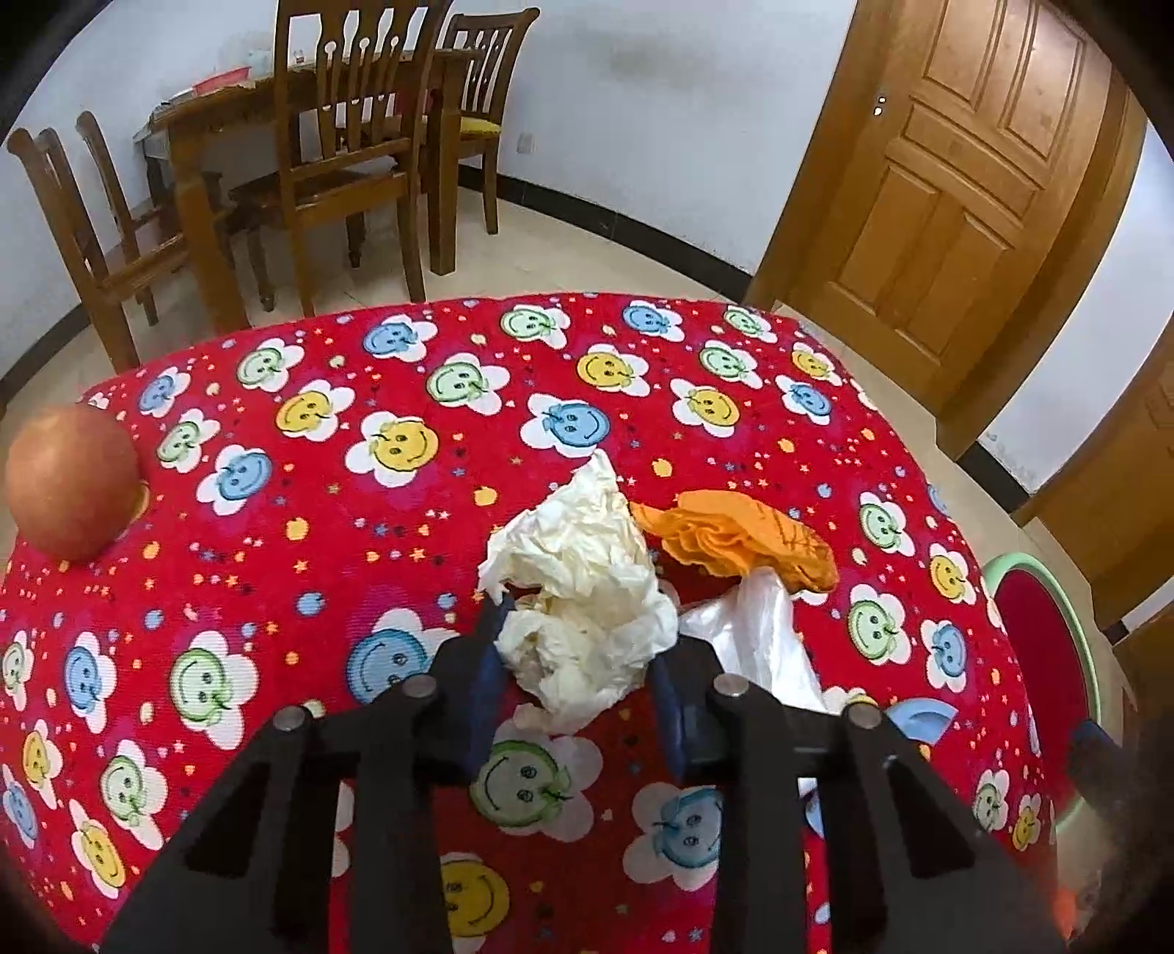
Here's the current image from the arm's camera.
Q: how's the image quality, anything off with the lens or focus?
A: Strong fisheye distortion with dark corners, but the light is decent and most of the scene is clear enough to make out.
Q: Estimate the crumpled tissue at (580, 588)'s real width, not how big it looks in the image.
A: roughly 0.038 meters
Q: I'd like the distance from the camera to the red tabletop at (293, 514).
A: roughly 0.143 meters
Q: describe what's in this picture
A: A two-jawed gripper is at a crumpled off-white paper on a red cloth with smiley flowers, with an orange crumpled piece, a white plastic-looking piece and a round reddish fruit also on the cloth, and a wooden table, chairs and doors behind.
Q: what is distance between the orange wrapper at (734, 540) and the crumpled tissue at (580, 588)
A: roughly 0.042 meters
